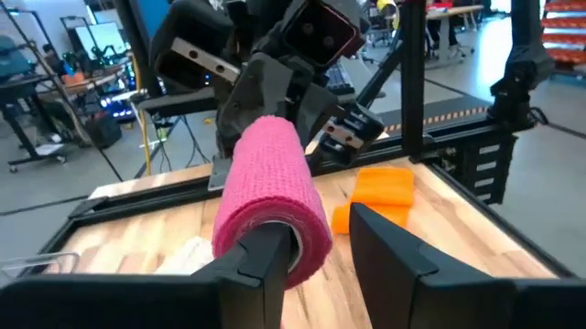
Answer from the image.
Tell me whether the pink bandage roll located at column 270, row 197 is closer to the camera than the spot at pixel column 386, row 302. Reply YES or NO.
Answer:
NO
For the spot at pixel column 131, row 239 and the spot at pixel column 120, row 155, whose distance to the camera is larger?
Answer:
The spot at pixel column 120, row 155
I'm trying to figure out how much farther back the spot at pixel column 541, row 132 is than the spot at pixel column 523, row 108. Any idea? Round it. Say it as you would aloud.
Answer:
One hundred seventy-four centimetres
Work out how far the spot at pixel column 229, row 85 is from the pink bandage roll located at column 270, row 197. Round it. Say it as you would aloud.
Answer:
Eighteen centimetres
